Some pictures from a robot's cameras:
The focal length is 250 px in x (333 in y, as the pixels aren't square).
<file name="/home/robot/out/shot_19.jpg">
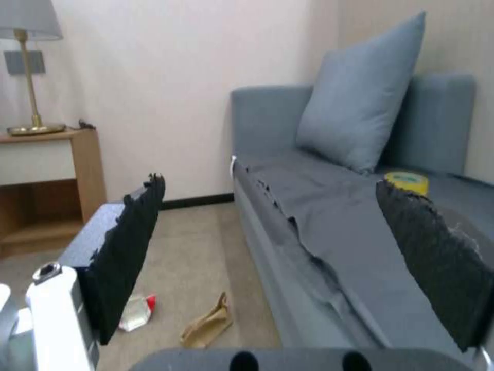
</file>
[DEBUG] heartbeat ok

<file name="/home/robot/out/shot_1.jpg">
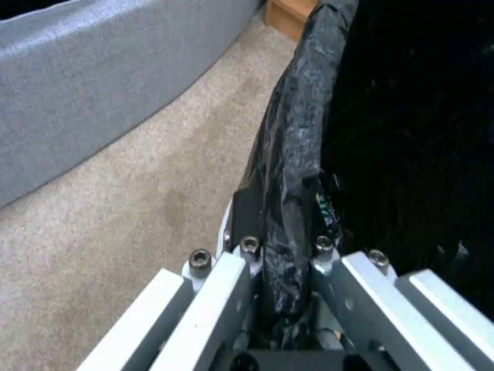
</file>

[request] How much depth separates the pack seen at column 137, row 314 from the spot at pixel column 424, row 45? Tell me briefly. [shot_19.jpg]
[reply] Close to 25.4 cm.
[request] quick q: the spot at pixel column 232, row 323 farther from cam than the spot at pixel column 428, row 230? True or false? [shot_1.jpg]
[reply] false
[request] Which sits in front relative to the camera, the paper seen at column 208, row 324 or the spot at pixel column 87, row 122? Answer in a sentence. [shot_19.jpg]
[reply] The paper seen at column 208, row 324 is nearer the lens.
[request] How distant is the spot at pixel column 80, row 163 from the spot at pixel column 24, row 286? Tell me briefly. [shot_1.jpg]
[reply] Around 16.8 cm, point to point.
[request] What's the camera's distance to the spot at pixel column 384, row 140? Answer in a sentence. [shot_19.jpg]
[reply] It's roughly 97.6 cm from the lens.
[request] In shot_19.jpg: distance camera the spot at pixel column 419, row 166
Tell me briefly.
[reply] Looks like 99.4 cm.
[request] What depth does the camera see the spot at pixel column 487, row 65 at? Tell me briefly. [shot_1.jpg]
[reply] Maybe 16.9 cm.
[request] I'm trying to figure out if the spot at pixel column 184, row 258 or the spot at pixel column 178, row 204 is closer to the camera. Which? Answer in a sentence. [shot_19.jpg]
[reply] The spot at pixel column 184, row 258 is closer.
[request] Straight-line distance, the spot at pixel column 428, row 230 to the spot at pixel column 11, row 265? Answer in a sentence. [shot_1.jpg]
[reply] My estimate is 51.9 cm.
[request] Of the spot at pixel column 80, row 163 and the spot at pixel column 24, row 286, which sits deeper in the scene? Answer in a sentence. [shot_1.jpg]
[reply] I'd go with the spot at pixel column 80, row 163.
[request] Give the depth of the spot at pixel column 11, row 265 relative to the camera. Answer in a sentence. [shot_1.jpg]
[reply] It's about 35.7 cm away.
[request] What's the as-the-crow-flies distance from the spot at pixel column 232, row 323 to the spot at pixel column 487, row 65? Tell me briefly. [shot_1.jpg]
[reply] Somewhere around 21.3 cm.
